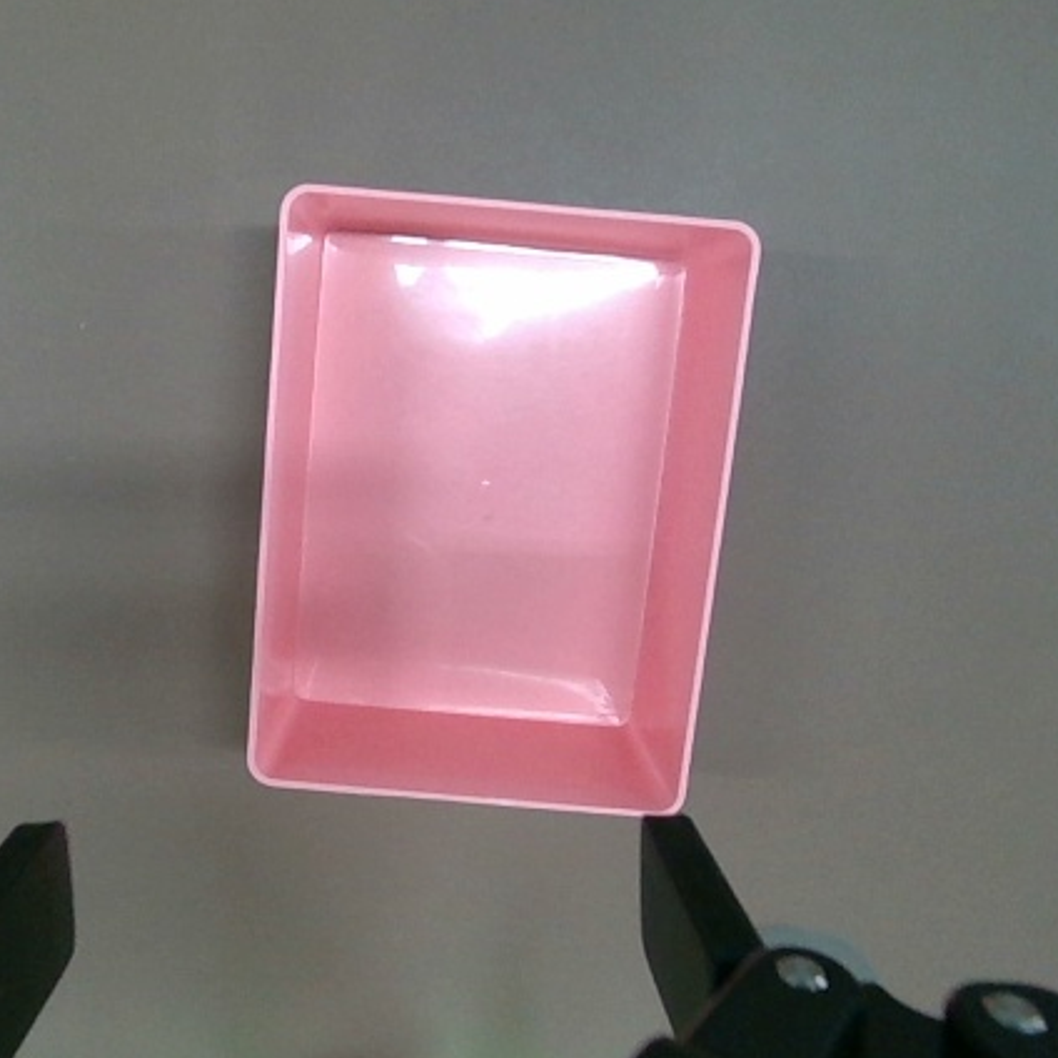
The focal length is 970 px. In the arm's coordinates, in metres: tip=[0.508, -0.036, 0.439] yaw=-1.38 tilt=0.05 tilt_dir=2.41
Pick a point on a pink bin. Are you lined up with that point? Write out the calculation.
Pink bin: at (505, 380)
Where the gripper would land: (422, 476)
Gap right in the image ≈ 0.051 m
Gap up in the image ≈ 0.058 m
Image right, in the arm's axes = (cos(yaw), sin(yaw)) = (cos(-1.38), sin(-1.38)) = (0.190, -0.982)
Image up, in the arm's axes = (-sin(yaw), cos(yaw)) = (0.982, 0.190)
Move = gap right · image right + gap up · image up = 0.051 · (0.190, -0.982) + 0.058 · (0.982, 0.190) = (0.067, -0.039) m
New position = tip + move = (0.508, -0.036) + (0.067, -0.039) = (0.575, -0.075) m
Distance to move = √(0.067² + (-0.039)²) = 0.078 m
Lined up (within 0.02 m)? 0.078 ≥ 0.02, so no
